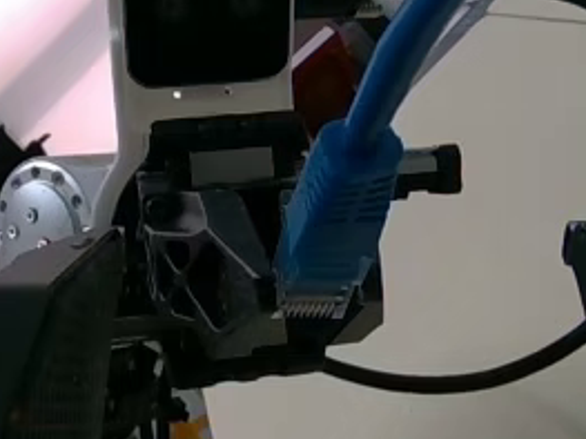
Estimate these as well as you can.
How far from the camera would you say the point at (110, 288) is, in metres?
The depth is 0.095 m.
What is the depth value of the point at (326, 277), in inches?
5.1 in.
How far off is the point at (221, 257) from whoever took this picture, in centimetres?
18.6 cm or so.
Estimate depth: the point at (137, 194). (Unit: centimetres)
Estimated at 21.4 cm.
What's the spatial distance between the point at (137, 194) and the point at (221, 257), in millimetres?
39 mm or so.
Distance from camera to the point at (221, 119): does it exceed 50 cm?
no
